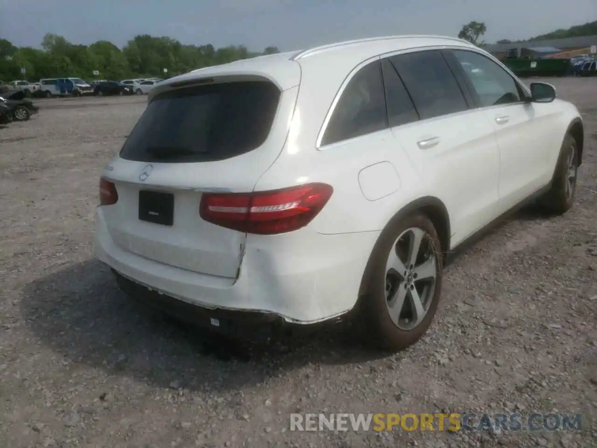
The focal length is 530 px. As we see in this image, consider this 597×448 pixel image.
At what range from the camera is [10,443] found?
2.57 metres

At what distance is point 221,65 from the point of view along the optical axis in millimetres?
3279

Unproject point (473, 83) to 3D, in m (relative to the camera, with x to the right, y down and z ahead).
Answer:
(1.31, -1.05, 3.97)

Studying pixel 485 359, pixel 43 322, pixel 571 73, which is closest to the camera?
pixel 485 359

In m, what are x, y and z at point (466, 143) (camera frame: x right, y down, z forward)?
(1.11, -0.53, 3.52)

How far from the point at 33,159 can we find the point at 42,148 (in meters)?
2.05

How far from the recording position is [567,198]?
5324 mm

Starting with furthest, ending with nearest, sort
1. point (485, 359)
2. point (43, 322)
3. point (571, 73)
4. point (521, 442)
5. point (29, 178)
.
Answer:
1. point (571, 73)
2. point (29, 178)
3. point (43, 322)
4. point (485, 359)
5. point (521, 442)

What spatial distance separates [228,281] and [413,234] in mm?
1134

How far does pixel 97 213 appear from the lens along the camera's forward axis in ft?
11.1

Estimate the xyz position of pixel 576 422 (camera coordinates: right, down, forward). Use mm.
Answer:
(1279, 914, 2443)

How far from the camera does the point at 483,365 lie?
9.60 ft

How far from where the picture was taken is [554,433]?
2.39 m

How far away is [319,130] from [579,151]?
408cm

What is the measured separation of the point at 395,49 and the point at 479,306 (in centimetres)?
179

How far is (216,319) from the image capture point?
2629mm

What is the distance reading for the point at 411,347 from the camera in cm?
315

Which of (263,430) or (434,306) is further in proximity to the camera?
(434,306)

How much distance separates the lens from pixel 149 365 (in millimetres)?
3154

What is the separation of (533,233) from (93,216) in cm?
486

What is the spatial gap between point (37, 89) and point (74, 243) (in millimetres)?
56588

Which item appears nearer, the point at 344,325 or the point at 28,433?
the point at 28,433

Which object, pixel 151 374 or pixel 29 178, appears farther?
pixel 29 178
